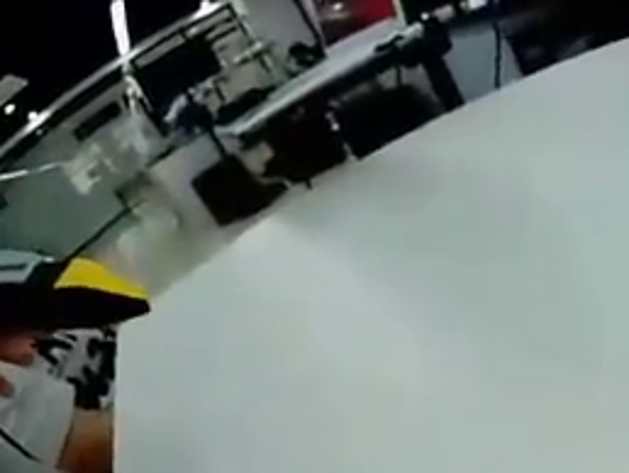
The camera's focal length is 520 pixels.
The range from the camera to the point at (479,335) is 22 centimetres.
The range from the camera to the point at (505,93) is 57 centimetres.
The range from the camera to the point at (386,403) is 21 centimetres.
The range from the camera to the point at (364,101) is 225 centimetres.
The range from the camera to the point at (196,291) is 48 centimetres.
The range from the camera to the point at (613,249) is 22 centimetres.
